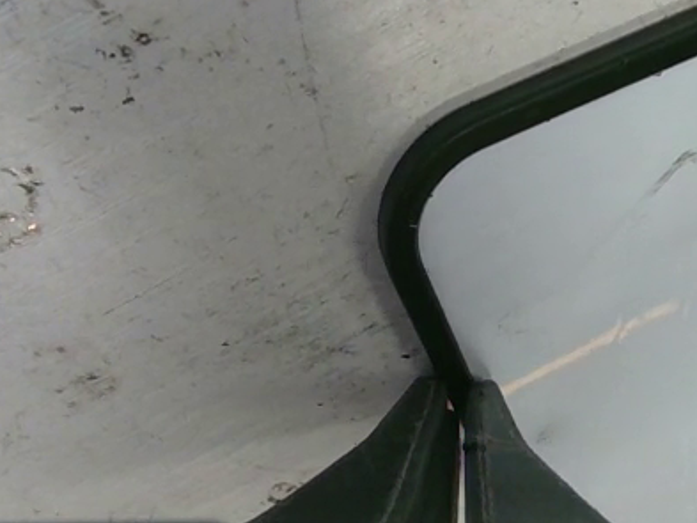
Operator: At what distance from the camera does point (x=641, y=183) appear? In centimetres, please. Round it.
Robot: 13 cm.
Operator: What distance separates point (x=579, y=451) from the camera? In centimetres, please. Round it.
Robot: 17 cm.
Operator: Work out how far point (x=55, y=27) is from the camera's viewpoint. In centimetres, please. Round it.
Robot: 10 cm.
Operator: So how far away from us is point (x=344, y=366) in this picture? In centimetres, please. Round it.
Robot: 14 cm.
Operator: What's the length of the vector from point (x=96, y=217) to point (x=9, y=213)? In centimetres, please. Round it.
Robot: 1 cm.
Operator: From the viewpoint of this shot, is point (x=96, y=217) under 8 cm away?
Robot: No.
